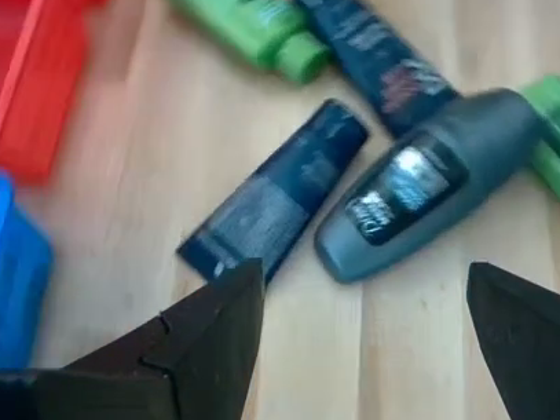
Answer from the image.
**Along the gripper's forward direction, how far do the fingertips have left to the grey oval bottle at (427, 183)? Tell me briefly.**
Close to 3.3 inches.

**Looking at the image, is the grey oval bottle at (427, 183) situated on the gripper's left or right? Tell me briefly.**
I'm going with right.

